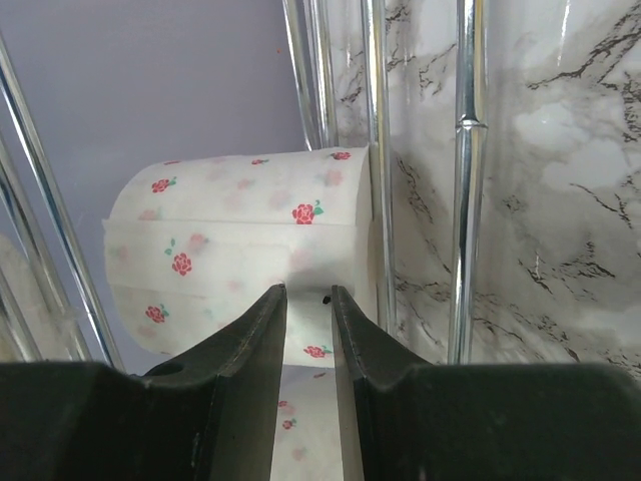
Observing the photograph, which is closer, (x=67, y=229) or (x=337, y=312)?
(x=337, y=312)

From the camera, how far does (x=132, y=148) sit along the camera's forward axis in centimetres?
29.8

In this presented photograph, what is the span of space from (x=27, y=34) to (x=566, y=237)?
33.6 cm

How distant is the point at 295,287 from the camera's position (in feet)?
0.501

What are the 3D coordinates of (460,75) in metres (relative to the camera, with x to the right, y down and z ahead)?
(0.048, -0.059, 0.135)

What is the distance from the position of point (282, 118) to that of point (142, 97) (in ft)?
0.359

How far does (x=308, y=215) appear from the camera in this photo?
5.78 inches

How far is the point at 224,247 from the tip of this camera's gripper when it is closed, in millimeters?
37

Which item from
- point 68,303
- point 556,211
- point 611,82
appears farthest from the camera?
point 68,303

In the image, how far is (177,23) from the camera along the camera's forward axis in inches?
11.38

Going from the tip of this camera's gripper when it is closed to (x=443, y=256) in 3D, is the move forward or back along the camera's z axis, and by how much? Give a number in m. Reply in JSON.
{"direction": "forward", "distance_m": 0.049}

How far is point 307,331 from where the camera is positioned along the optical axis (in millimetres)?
162

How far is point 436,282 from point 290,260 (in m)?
0.096

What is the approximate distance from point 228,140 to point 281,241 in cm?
20.5

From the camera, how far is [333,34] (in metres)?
0.250

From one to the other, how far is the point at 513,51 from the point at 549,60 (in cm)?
1.5

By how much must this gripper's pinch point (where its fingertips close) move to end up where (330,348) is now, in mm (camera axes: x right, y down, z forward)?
(9, 24, 15)

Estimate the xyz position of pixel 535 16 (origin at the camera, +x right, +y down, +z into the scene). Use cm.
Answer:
(6.7, -7.2, 12.3)

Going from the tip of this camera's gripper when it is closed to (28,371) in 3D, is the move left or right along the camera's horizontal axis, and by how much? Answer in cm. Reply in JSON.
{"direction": "left", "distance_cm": 1.9}

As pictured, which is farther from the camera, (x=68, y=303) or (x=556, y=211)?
(x=68, y=303)

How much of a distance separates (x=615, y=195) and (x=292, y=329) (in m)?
0.120

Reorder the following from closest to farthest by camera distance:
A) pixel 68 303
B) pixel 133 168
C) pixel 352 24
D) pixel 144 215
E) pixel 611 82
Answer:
pixel 611 82
pixel 144 215
pixel 68 303
pixel 352 24
pixel 133 168

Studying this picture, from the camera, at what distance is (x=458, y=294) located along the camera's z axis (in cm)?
16.1

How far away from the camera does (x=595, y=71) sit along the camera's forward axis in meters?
0.110

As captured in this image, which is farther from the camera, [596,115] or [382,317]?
[382,317]

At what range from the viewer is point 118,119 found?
0.289 m

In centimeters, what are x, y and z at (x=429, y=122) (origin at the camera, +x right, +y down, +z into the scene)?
(5.0, -5.8, 18.4)
